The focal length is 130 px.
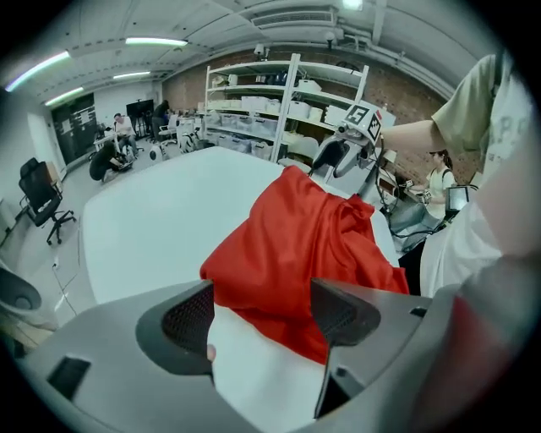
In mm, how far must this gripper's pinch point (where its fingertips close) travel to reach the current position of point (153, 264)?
189

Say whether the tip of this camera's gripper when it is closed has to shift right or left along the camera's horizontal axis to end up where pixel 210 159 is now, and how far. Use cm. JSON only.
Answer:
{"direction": "left", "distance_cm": 23.4}

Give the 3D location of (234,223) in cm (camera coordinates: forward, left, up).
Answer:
(23.8, 6.3, -1.1)

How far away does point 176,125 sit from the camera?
2774 millimetres

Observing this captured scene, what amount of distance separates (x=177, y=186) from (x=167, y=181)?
0.167 ft

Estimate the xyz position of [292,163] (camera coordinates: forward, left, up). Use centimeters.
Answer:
(167.0, -35.4, 75.3)

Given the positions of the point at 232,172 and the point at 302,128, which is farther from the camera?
the point at 302,128

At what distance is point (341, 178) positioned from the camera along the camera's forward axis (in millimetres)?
1795

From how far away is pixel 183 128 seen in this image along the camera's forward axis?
278.0 centimetres

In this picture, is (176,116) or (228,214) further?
(176,116)

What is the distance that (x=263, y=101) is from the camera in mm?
1694

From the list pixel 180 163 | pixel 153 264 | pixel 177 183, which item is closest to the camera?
pixel 153 264

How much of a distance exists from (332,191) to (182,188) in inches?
18.66

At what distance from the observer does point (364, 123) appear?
19.9 cm

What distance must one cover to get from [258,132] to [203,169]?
82.87 inches

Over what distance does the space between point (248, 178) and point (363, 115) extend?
13.62 inches

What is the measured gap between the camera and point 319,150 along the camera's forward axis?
313 mm

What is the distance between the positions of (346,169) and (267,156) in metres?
2.19

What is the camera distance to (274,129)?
187.2 centimetres

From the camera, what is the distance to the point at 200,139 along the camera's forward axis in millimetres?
2714

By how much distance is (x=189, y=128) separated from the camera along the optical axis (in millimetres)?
2796

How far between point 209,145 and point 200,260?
3.12m

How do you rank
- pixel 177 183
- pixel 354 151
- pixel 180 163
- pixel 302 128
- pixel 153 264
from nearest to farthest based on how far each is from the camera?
pixel 153 264
pixel 354 151
pixel 177 183
pixel 180 163
pixel 302 128

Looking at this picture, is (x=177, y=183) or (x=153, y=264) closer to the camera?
(x=153, y=264)

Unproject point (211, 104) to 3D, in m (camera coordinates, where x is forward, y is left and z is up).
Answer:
(2.094, 1.212, 2.475)

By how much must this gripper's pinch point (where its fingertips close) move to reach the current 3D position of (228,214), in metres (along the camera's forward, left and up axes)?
(0.144, 0.087, 0.060)
